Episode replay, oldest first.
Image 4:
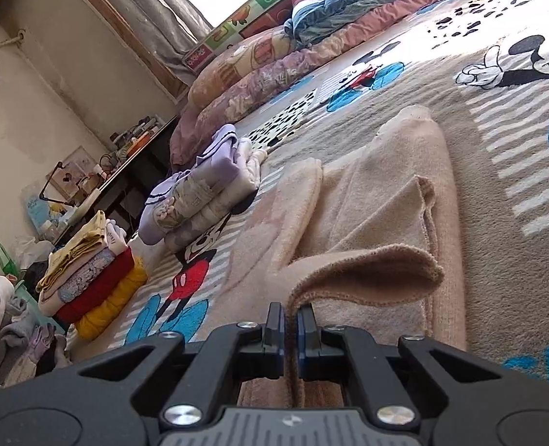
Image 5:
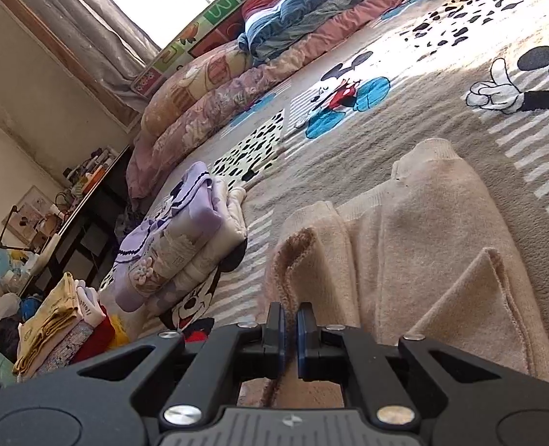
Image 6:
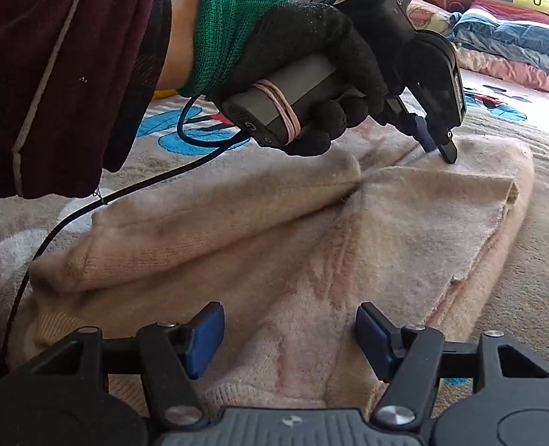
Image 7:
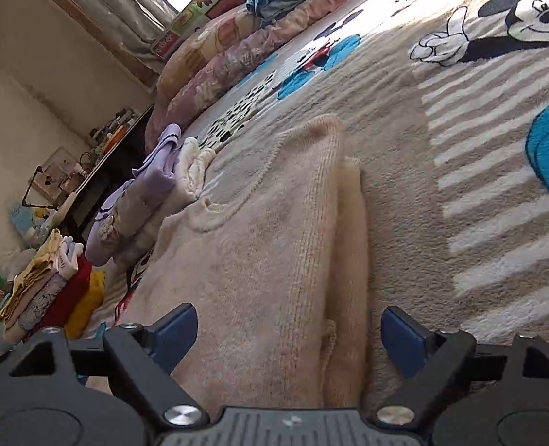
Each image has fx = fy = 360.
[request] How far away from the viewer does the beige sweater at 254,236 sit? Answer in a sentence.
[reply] The depth is 0.20 m.
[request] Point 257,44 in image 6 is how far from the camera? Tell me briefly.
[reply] 0.18 m.
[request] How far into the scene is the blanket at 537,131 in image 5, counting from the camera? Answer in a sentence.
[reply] The blanket at 537,131 in image 5 sits about 0.27 m away.
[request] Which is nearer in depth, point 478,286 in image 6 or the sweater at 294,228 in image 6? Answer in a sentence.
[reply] The closer one is point 478,286 in image 6.
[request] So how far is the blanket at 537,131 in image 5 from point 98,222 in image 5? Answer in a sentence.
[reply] I get 2.39 m.
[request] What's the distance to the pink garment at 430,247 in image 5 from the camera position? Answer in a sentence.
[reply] It's 0.26 m away.
